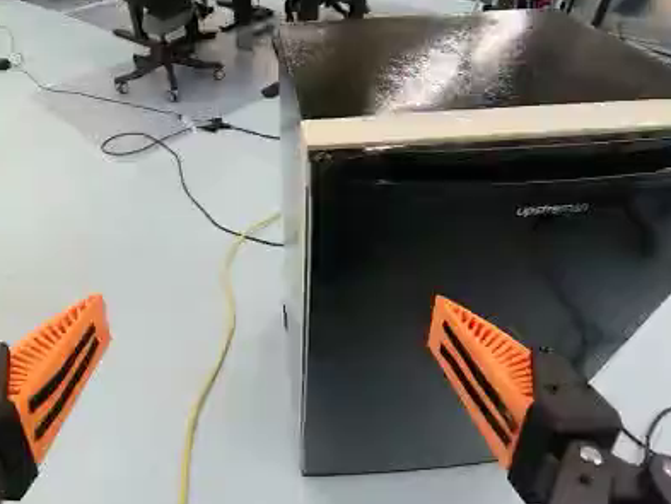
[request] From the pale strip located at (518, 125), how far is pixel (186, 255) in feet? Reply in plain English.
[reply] Straight-line distance, the pale strip located at (518, 125) to pixel (186, 255): 3.7 ft.
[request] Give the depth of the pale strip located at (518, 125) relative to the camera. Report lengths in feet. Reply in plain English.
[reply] From the viewpoint of this photo, the pale strip located at (518, 125) is 1.4 ft away.
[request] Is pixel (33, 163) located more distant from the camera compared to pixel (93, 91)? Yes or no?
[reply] No
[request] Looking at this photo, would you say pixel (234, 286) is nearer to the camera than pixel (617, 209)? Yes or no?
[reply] No
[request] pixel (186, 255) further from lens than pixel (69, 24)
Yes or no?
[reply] No
